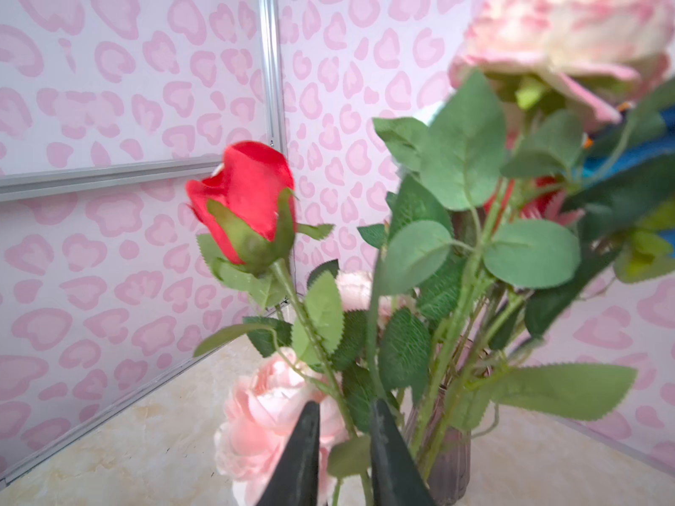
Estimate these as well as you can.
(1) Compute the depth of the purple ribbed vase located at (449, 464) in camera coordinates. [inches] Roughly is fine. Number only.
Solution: 14
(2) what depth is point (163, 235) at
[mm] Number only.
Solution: 611
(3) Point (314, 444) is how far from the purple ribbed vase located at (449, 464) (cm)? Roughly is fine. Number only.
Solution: 39
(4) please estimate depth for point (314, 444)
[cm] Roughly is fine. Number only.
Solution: 7
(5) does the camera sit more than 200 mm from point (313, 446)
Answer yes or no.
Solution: No.
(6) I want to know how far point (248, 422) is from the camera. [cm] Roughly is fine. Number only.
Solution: 13
